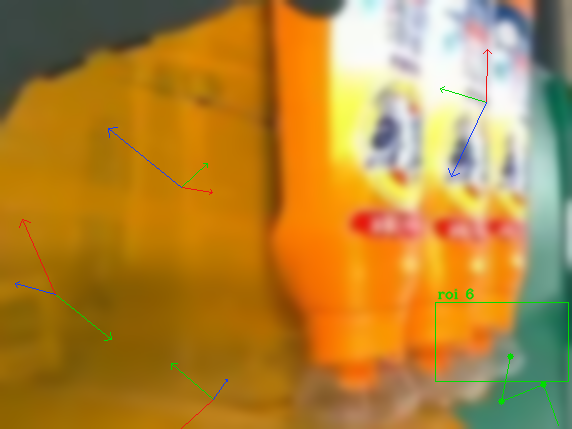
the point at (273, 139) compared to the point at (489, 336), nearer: point at (273, 139)
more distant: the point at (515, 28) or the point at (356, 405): point at (515, 28)
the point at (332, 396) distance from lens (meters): 0.383
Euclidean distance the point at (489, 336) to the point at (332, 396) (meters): 0.147
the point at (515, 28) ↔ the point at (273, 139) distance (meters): 0.214
